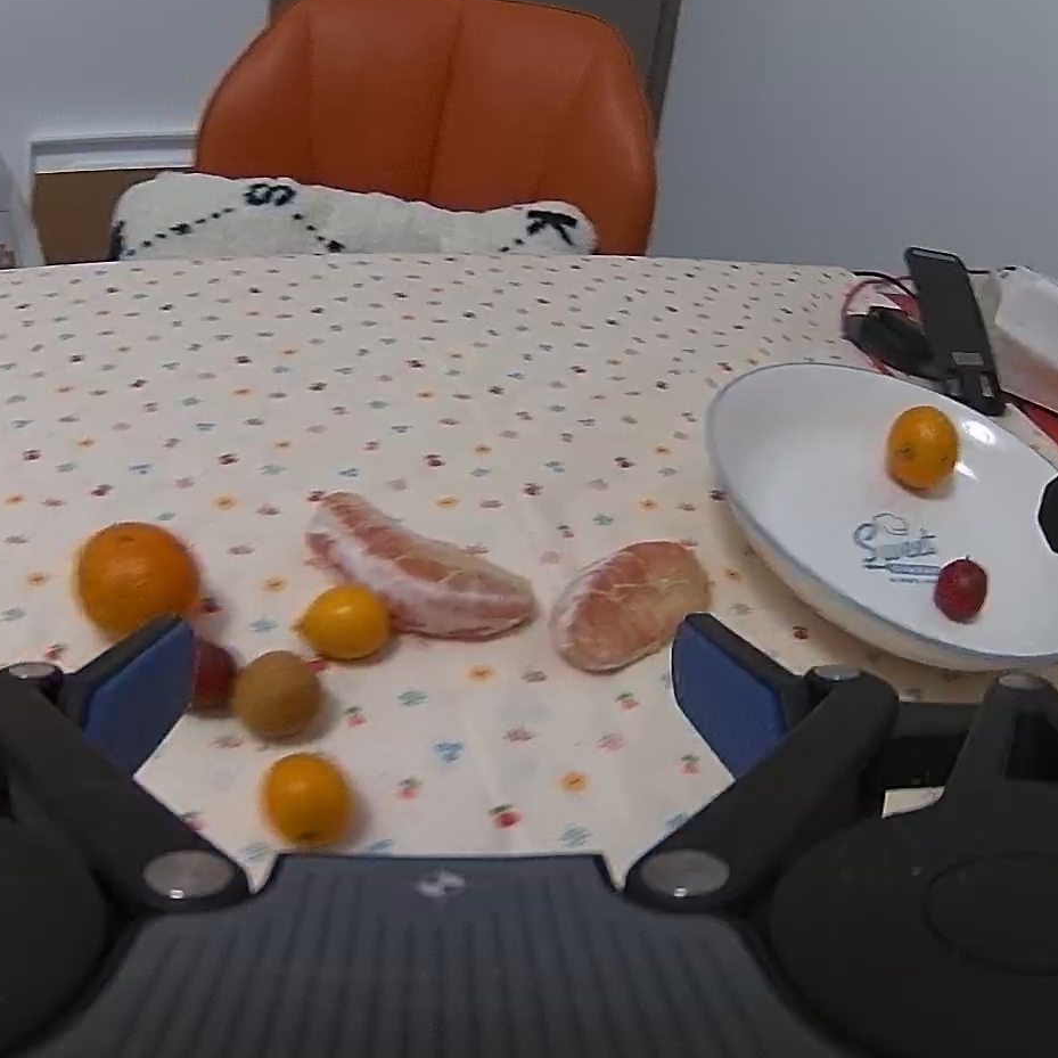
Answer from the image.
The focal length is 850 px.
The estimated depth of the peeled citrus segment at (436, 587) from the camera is 27 centimetres.
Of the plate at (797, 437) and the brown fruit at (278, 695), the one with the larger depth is the plate.
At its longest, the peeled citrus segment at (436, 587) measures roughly 8 centimetres.
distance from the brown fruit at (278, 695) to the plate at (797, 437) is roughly 27 centimetres
